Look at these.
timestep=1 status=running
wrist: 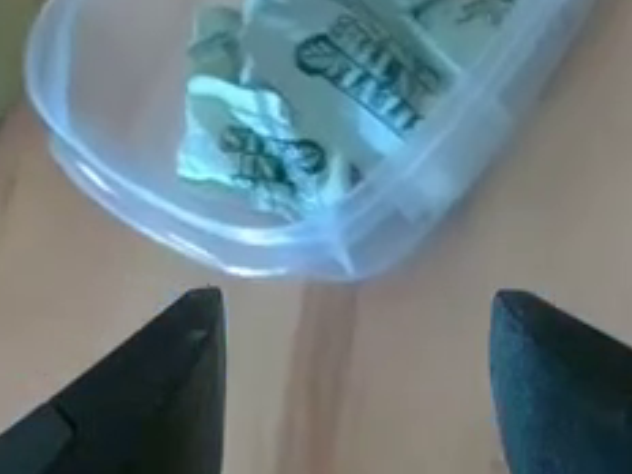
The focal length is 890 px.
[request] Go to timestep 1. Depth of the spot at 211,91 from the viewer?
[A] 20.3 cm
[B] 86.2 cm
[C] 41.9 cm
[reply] A
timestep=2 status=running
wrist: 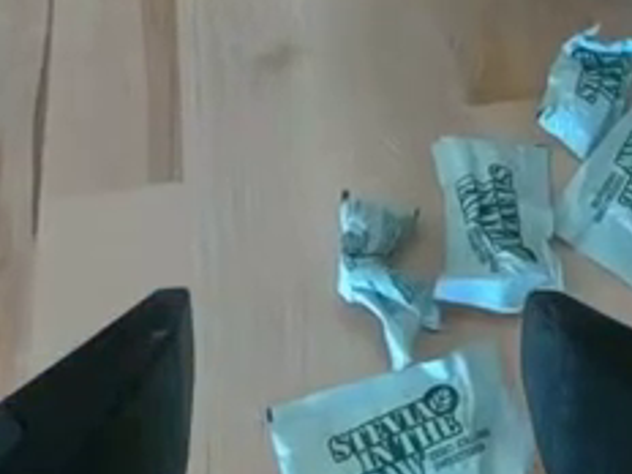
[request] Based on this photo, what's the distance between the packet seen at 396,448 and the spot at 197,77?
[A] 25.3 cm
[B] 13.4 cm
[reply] B
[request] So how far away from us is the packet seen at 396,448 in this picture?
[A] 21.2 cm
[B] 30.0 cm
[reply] A
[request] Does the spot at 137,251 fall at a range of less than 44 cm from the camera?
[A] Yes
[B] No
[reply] A
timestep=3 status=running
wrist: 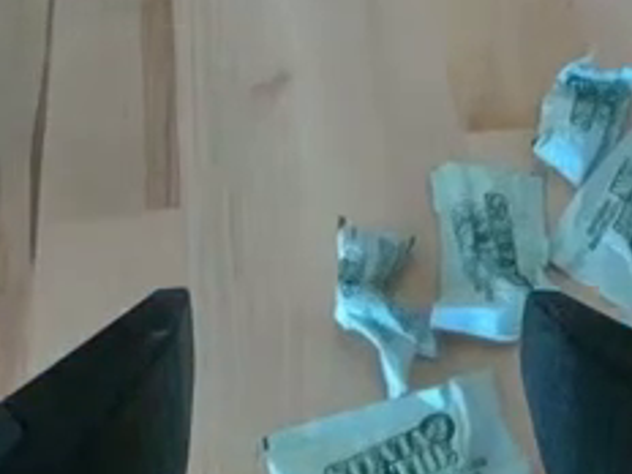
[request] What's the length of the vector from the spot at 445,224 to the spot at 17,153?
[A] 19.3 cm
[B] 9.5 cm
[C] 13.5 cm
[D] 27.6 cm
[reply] C
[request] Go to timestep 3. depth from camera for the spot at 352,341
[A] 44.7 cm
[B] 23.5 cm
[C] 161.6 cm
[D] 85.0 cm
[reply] B
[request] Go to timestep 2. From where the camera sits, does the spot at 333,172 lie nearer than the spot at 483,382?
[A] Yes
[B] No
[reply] B
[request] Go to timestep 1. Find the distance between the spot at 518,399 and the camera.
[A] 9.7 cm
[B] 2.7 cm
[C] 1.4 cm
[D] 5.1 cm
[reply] A
